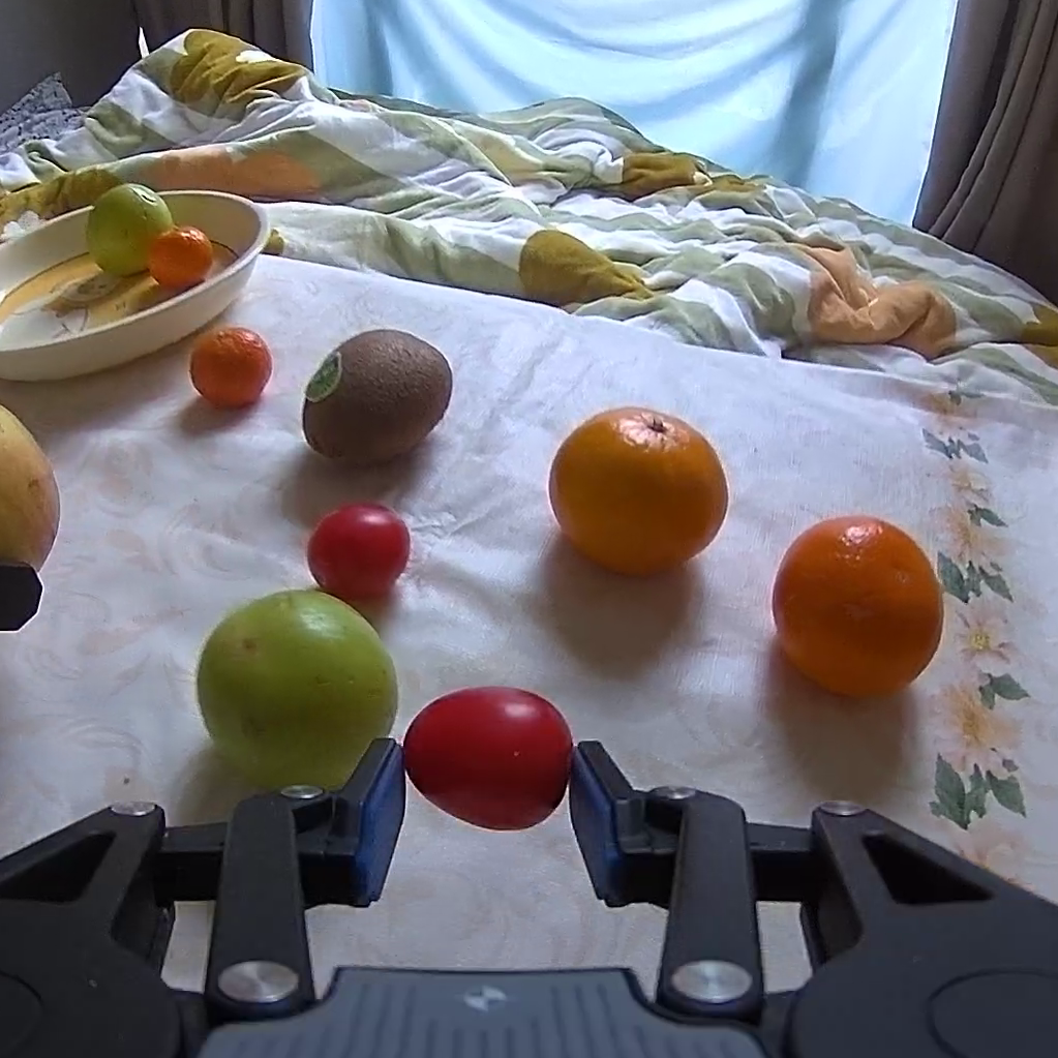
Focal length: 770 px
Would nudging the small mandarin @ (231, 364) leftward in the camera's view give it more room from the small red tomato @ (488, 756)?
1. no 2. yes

2

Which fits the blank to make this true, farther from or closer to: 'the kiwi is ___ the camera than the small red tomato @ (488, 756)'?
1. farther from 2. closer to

1

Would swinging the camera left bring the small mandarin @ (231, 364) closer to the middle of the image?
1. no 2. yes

2

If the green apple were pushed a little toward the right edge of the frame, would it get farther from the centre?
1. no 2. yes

1

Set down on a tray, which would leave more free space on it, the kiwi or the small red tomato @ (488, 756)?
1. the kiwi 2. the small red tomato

2

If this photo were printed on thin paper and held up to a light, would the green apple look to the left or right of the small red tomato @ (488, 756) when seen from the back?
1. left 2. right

2

